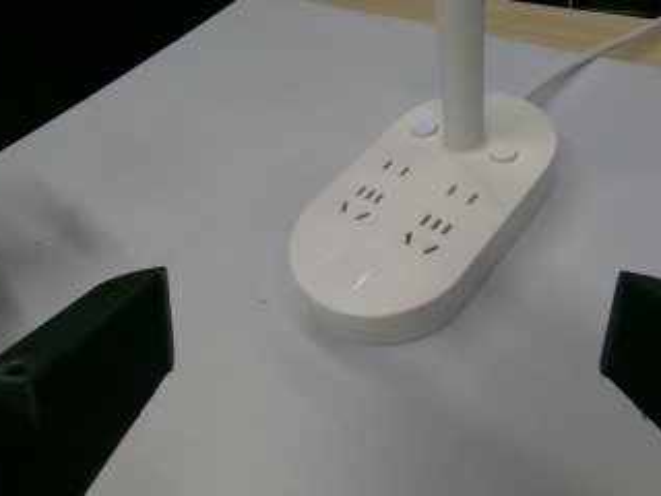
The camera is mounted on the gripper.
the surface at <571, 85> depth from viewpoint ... 312mm
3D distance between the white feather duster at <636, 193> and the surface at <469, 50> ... no white feather duster visible
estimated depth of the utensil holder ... no utensil holder in view
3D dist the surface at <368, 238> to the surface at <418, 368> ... 69mm
